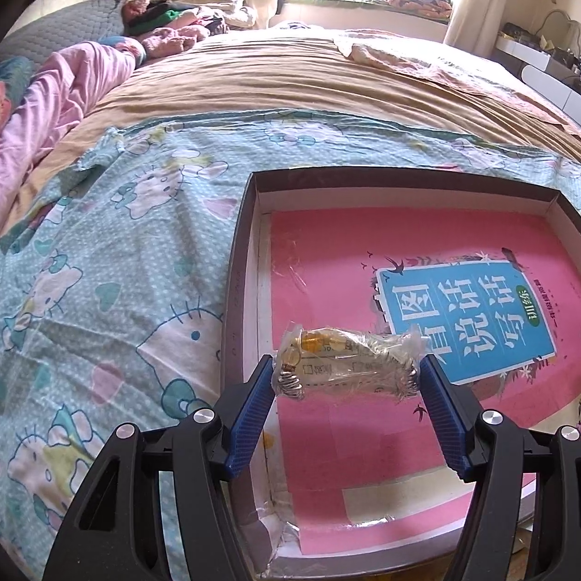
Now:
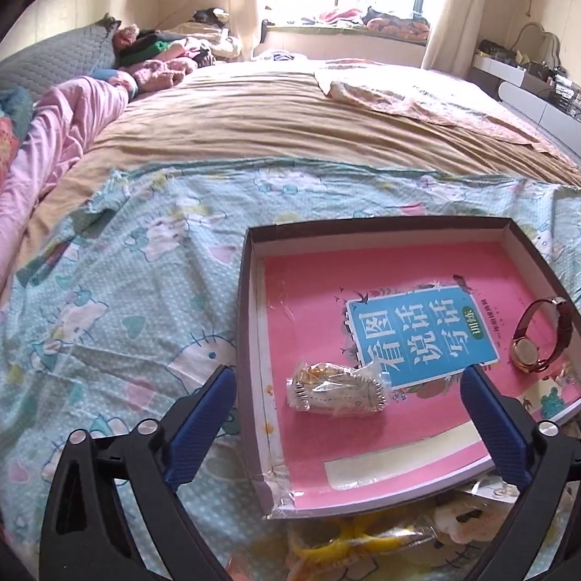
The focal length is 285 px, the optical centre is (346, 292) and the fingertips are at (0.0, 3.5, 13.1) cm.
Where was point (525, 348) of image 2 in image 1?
out of view
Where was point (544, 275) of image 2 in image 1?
out of view
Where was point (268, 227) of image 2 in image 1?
[278, 171]
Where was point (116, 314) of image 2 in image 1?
[89, 281]
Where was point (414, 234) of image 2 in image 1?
[454, 195]
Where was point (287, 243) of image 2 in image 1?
[301, 194]
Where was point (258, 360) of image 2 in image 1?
[256, 343]
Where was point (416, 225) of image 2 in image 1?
[456, 184]
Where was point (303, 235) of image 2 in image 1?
[322, 184]
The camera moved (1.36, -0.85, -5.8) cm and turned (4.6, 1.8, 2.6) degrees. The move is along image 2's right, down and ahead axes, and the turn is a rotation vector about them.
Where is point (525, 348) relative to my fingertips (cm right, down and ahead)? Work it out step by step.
In image 1: out of view, so can't triangulate
Estimated depth ≈ 22.3 cm
Right of the camera ≈ 16.6 cm
Down from the camera ≈ 5.2 cm
From the fingertips = (right, down, depth) - fingertips = (16.6, 5.2, 22.3) - (0.0, 3.5, 13.1) = (16.6, 1.7, 9.2) cm
Would closing now pinch that exact spot? no
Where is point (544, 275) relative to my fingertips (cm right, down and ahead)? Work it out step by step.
In image 1: out of view, so can't triangulate
Estimated depth ≈ 26.3 cm
Right of the camera ≈ 22.2 cm
Down from the camera ≈ -1.9 cm
From the fingertips = (right, down, depth) - fingertips = (22.2, -1.9, 26.3) - (0.0, 3.5, 13.1) = (22.2, -5.4, 13.2) cm
Would closing now pinch that exact spot? no
